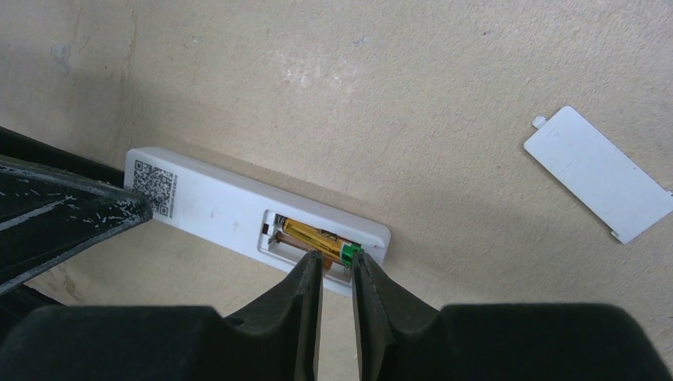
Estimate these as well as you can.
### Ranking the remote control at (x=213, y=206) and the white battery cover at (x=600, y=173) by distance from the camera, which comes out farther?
The remote control is the more distant one.

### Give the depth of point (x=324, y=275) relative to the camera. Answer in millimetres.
168 mm.

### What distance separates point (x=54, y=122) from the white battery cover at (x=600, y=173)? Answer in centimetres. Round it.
Roughly 31 cm.

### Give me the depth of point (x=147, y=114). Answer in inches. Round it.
8 in from the camera.

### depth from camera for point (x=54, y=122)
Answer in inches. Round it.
Somewhere near 9 in.

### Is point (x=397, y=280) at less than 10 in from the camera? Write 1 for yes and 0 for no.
1

